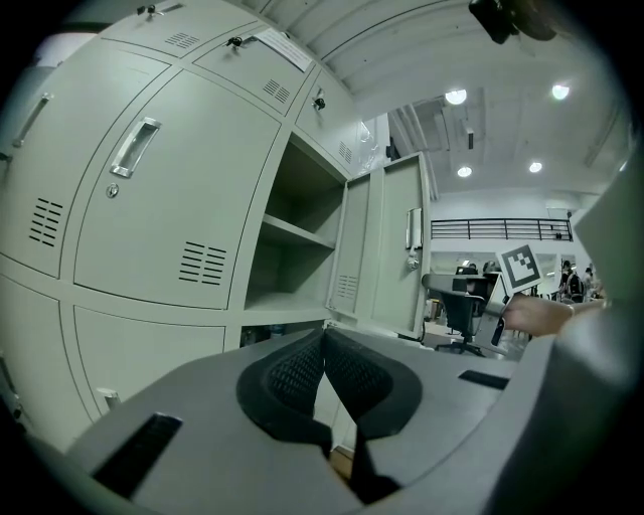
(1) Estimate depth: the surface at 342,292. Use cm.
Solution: 44.4
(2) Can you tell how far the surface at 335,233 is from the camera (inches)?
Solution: 21.0
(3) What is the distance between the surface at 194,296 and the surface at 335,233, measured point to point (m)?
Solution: 0.441
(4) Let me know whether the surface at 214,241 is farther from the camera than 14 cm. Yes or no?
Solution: yes
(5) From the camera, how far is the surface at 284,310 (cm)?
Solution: 33.0
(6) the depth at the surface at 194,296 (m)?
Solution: 0.201
